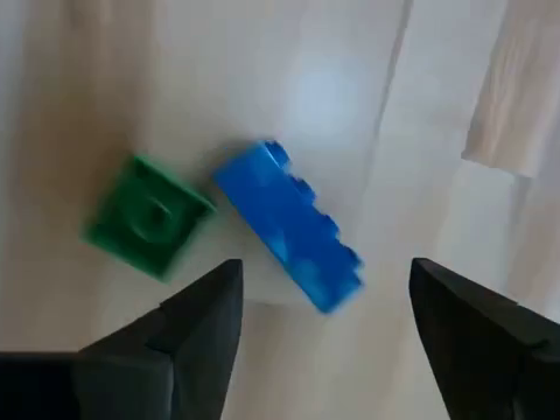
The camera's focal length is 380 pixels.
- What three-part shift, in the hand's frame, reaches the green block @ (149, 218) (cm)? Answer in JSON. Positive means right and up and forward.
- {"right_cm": -5.6, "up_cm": 1.1, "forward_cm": 1.8}
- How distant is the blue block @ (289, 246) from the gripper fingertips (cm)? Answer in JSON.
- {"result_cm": 2.3}
